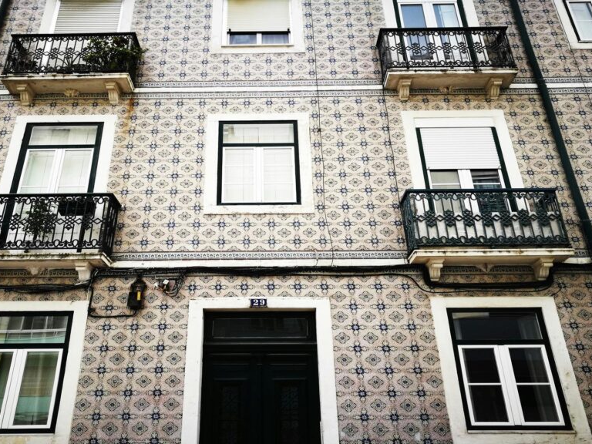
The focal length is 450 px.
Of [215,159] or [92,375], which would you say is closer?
[92,375]

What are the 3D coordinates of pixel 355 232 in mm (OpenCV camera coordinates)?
(841, 149, 6494)

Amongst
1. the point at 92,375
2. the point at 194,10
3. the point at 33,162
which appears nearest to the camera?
the point at 92,375

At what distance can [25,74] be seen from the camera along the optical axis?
6.82 metres

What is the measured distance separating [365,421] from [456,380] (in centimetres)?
125

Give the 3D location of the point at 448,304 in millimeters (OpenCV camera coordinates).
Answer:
(2005, 1099, 6129)

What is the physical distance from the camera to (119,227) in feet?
20.7

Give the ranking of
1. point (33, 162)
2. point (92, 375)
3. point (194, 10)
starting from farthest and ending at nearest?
1. point (194, 10)
2. point (33, 162)
3. point (92, 375)

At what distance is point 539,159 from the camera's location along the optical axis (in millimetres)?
7148

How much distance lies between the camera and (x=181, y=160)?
22.4 feet

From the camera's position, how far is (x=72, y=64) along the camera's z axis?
7073 millimetres

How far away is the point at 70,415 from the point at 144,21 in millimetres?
6594

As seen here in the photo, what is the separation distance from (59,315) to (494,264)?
5.92 metres

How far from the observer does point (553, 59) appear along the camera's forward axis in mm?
7916

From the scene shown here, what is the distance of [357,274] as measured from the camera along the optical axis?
20.5ft

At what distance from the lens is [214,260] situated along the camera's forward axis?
6.22 metres

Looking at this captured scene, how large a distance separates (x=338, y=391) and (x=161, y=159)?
420cm

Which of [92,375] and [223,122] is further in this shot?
[223,122]

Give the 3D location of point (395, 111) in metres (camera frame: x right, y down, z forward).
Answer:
(1.60, -1.78, 7.39)

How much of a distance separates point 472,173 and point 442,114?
1076mm

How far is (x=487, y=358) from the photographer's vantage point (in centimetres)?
596

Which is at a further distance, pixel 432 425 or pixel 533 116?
pixel 533 116

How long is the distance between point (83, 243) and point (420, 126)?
534 centimetres
